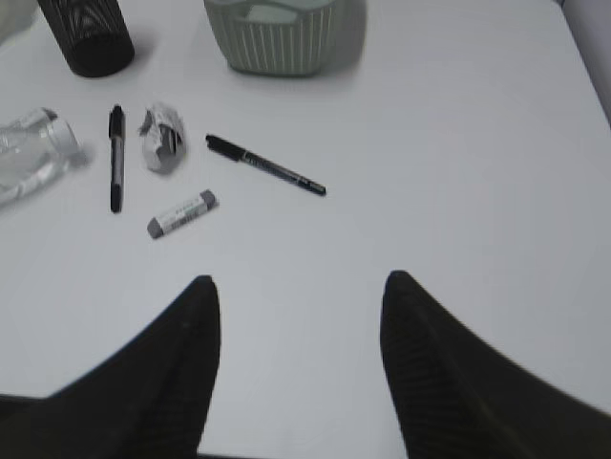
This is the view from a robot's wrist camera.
1. How far sideways must you move the gripper to be aligned with the black pen seen at (220, 145)?
76 mm to the left
2. In the approach direction, what's the distance between the fingertips and the black pen seen at (220, 145)?
357 mm
